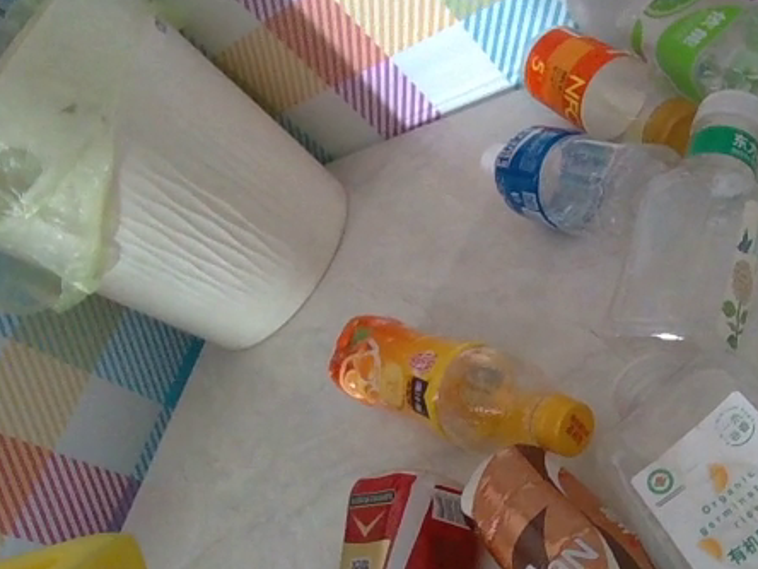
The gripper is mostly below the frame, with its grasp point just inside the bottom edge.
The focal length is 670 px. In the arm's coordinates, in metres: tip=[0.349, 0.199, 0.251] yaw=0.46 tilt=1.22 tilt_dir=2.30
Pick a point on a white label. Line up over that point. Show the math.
White label: pixel (733, 515)
Spot straight below the gripper: below the image
Offset right in the image: about -0.014 m
Offset up in the image: about 0.069 m
Image right, in the arm's axes = (cos(yaw), sin(yaw)) = (cos(0.46), sin(0.46)) = (0.896, 0.444)
Image up, in the arm's axes = (-sin(yaw), cos(yaw)) = (-0.444, 0.896)
Move = offset right * image right + offset up * image up = -0.014 * (0.896, 0.444) + 0.069 * (-0.444, 0.896) = (-0.043, 0.056) m
Target = tip + move = (0.349, 0.199) + (-0.043, 0.056) = (0.306, 0.255) m
Distance to move = sqrt((-0.043)^2 + 0.056^2) = 0.071 m
Lined up already (within 0.02 m)? 0.071 >= 0.02, so no
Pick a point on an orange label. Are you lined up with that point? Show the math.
Orange label: pixel (579, 70)
Spot straight below the gripper: below the image
Offset right in the image: about -0.035 m
Offset up in the image: about 0.377 m
Image right, in the arm's axes = (cos(yaw), sin(yaw)) = (cos(0.46), sin(0.46)) = (0.896, 0.444)
Image up, in the arm's axes = (-sin(yaw), cos(yaw)) = (-0.444, 0.896)
Move = offset right * image right + offset up * image up = -0.035 * (0.896, 0.444) + 0.377 * (-0.444, 0.896) = (-0.199, 0.322) m
Target = tip + move = (0.349, 0.199) + (-0.199, 0.322) = (0.150, 0.521) m
Distance to move = sqrt((-0.199)^2 + 0.322^2) = 0.379 m
Lined up (within 0.02 m)? 0.379 >= 0.02, so no
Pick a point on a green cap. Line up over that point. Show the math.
Green cap: pixel (726, 144)
Spot straight below the gripper: below the image
Offset right in the image: about 0.031 m
Offset up in the image: about 0.265 m
Image right, in the arm's axes = (cos(yaw), sin(yaw)) = (cos(0.46), sin(0.46)) = (0.896, 0.444)
Image up, in the arm's axes = (-sin(yaw), cos(yaw)) = (-0.444, 0.896)
Move = offset right * image right + offset up * image up = 0.031 * (0.896, 0.444) + 0.265 * (-0.444, 0.896) = (-0.090, 0.251) m
Target = tip + move = (0.349, 0.199) + (-0.090, 0.251) = (0.259, 0.450) m
Distance to move = sqrt((-0.090)^2 + 0.251^2) = 0.267 m
Lined up already (within 0.02 m)? 0.267 >= 0.02, so no
